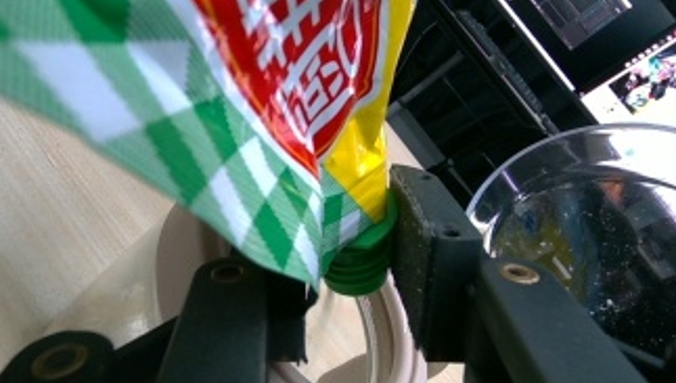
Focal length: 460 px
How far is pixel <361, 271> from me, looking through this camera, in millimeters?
90 mm
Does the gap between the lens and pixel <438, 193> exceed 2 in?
yes
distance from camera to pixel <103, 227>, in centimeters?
18.4 cm
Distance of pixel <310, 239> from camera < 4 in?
yes
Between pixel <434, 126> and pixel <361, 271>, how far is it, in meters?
2.112 m
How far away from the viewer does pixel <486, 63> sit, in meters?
1.200 m
